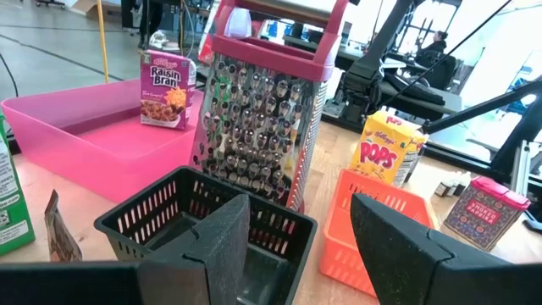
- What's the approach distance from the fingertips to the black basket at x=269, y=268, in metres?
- about 0.121 metres
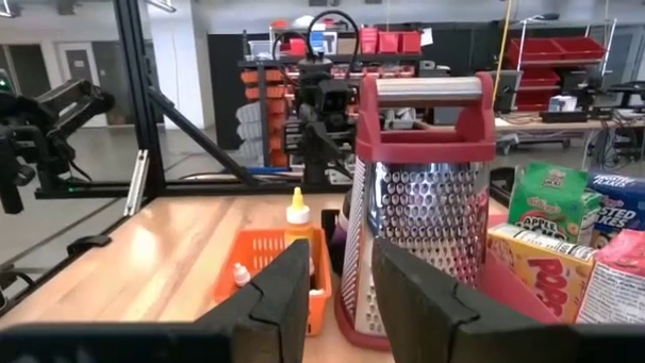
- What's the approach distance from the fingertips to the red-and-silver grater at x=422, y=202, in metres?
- about 0.174 metres
